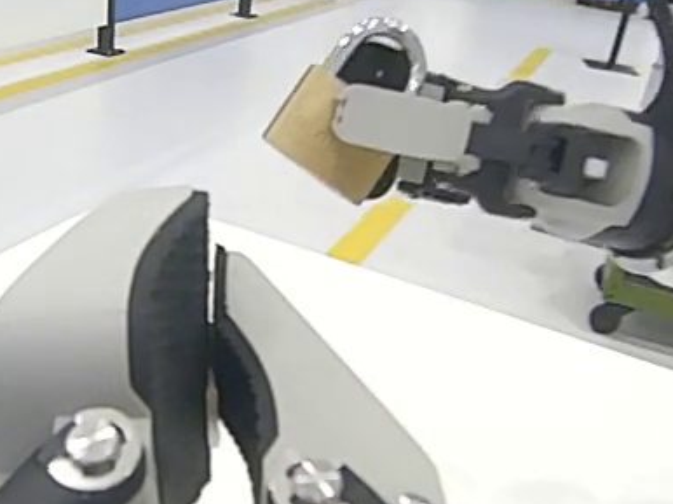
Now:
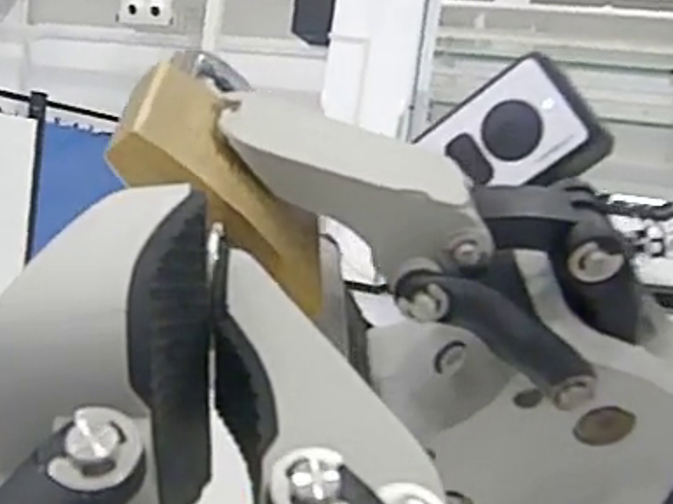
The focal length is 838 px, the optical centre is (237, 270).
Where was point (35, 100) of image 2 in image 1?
out of view
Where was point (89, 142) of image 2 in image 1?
out of view
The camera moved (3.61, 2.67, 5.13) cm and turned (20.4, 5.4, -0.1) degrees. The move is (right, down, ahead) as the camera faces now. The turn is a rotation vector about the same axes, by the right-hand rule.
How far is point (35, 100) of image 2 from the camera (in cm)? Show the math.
In image 1: out of view, so can't triangulate
Depth ≈ 366.9 cm
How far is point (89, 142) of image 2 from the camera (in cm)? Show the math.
In image 1: out of view, so can't triangulate
Depth ≈ 408.8 cm
